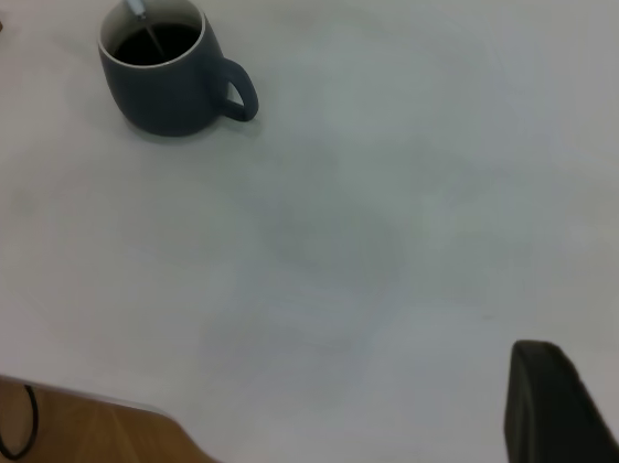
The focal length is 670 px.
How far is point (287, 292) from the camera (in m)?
0.50
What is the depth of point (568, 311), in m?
0.50
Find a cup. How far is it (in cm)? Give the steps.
Position in the image: (177, 96)
Opposite edges: (110, 90), (219, 47)
Apparent span = √((219 - 110)² + (90 - 47)²) = 117 px
Real span ≈ 9.1 cm
Distance = focal length × real span / apparent span = 670 × 9.1 / 117 = 52.1 cm
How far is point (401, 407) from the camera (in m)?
0.46
